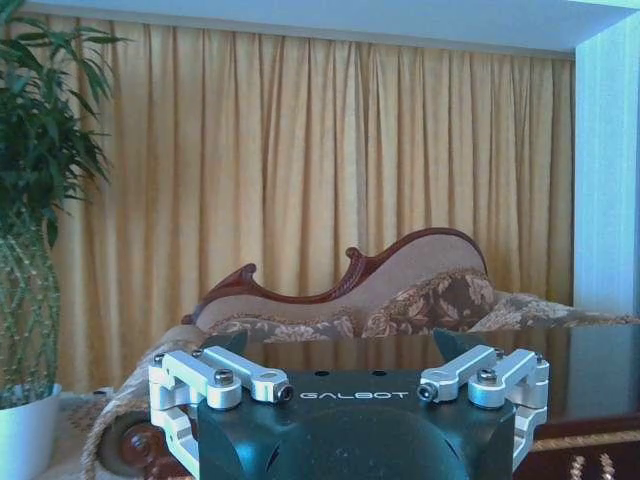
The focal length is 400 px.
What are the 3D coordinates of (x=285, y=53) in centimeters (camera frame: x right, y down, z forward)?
(-24.0, -127.3, 260.2)

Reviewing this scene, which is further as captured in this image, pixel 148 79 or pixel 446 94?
pixel 446 94

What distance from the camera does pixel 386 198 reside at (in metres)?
2.769

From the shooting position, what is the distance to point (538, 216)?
300.4 centimetres

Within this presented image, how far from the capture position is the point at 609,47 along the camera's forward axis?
90.98 inches

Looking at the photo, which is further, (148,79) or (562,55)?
(562,55)

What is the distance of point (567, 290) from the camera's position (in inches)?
120.90

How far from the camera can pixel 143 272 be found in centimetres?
248.5

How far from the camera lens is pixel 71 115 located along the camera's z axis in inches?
74.82

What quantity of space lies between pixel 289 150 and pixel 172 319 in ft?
4.407

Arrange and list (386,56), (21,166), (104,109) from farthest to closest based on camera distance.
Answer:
1. (386,56)
2. (104,109)
3. (21,166)

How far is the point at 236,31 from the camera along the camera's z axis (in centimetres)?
252.6

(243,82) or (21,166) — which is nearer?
(21,166)

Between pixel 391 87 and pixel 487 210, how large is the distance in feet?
3.756

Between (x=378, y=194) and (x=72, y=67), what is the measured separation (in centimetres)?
207.1

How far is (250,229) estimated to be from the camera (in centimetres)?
257.6

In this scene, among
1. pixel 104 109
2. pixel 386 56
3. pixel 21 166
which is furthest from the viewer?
pixel 386 56

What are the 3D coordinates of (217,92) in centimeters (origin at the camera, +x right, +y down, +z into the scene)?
(-67.1, -98.5, 252.9)

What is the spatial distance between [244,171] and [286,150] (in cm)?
31.6

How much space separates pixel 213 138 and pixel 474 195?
1.885m

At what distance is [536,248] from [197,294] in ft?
8.231

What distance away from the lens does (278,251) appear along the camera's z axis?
2.653 metres

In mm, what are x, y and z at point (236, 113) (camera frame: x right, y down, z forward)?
(-554, -859, 2559)
